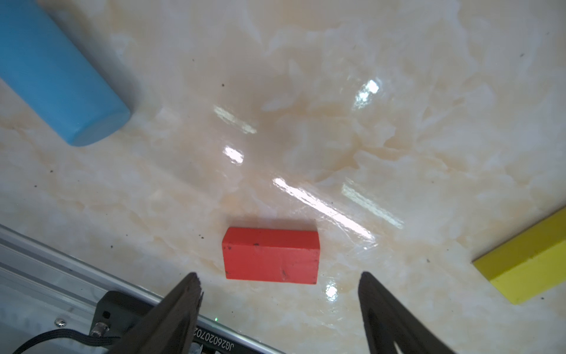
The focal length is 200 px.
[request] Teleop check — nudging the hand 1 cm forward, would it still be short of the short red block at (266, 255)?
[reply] yes
